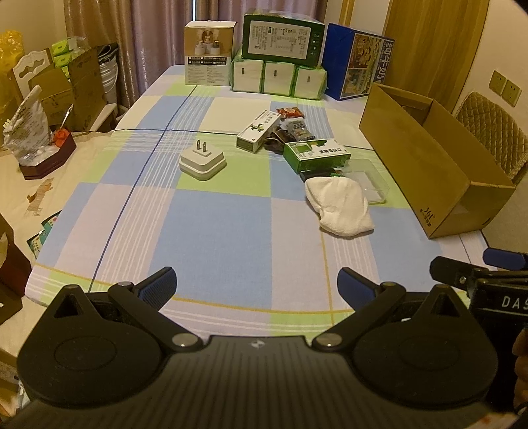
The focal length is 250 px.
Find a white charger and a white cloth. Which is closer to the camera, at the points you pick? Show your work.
White charger: at (202, 161), depth ≈ 37.3 cm
White cloth: at (340, 201), depth ≈ 32.7 cm
Compare the depths: 32.7 < 37.3
Closer to the camera: white cloth
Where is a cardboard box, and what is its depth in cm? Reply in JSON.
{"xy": [455, 188], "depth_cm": 27.6}
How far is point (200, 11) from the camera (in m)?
1.118
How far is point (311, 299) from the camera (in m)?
0.269
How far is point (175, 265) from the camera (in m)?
0.282
